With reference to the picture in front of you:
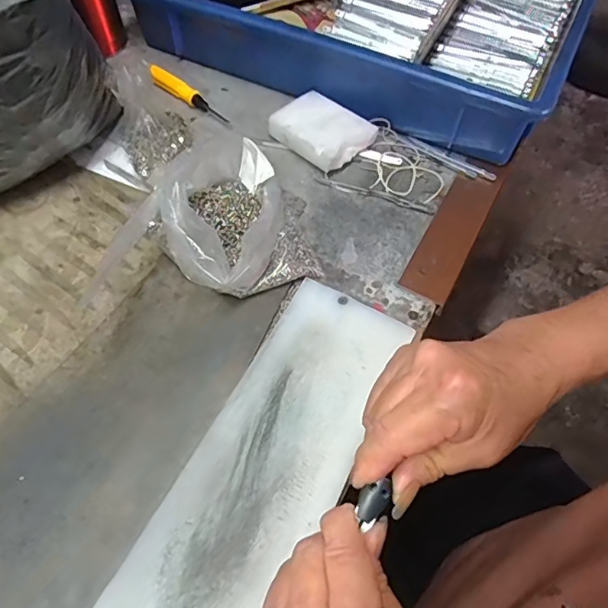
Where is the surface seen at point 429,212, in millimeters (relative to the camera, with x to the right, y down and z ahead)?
(107, -78, 433)

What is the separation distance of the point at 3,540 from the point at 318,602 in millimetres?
208

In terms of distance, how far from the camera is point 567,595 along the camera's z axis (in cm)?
22.6

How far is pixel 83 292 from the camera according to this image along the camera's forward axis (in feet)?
1.279

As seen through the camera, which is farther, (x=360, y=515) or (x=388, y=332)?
(x=388, y=332)

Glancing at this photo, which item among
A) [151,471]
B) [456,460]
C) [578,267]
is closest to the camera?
[456,460]

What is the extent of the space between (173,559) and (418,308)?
23.8 cm

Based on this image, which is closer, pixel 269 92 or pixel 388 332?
pixel 388 332

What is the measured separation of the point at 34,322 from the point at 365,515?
0.280 meters

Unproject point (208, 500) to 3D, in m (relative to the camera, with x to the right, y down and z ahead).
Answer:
(-0.058, 0.120, 0.309)

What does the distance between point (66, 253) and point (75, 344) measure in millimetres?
84

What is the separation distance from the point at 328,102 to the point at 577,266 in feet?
3.073

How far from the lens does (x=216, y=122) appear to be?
0.488 m

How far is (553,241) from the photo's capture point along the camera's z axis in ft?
3.966

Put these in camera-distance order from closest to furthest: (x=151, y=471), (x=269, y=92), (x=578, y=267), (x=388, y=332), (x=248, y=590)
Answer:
(x=248, y=590) → (x=151, y=471) → (x=388, y=332) → (x=269, y=92) → (x=578, y=267)

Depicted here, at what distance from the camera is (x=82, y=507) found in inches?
12.31

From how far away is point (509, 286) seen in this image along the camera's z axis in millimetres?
1143

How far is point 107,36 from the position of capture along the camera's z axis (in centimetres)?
52.0

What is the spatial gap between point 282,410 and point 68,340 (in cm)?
16.7

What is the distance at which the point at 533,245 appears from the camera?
1.200 meters

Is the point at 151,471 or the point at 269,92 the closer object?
the point at 151,471

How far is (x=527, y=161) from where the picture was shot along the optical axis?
1.325 metres

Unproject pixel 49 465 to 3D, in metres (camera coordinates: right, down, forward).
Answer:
(-0.163, 0.103, 0.325)
